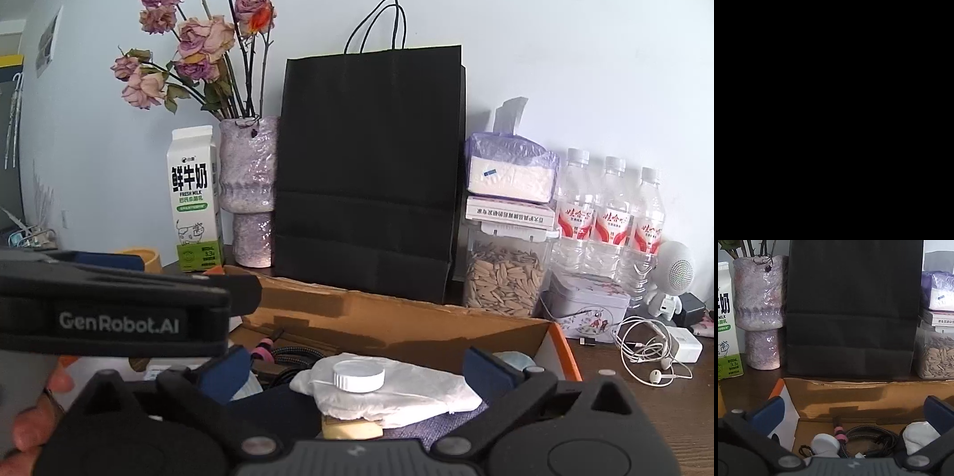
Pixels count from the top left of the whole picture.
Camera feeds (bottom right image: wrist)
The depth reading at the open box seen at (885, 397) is 0.295 m.
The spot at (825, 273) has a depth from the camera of 0.382 m.
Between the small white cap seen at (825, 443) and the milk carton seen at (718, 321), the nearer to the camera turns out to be the small white cap.
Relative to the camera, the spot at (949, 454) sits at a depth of 0.060 m.
